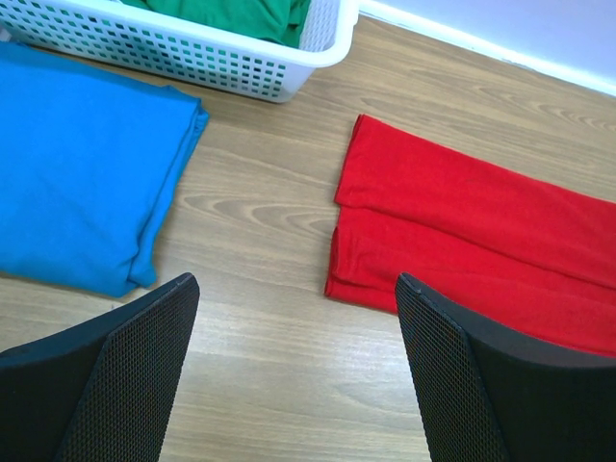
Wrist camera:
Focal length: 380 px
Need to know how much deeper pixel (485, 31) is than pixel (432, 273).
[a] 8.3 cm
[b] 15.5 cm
b

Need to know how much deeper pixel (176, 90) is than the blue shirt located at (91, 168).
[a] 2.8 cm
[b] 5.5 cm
b

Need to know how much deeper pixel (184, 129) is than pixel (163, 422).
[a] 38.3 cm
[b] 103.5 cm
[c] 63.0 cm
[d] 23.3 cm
d

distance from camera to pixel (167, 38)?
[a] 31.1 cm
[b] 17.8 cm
a

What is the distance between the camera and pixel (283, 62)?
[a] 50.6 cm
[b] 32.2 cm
b

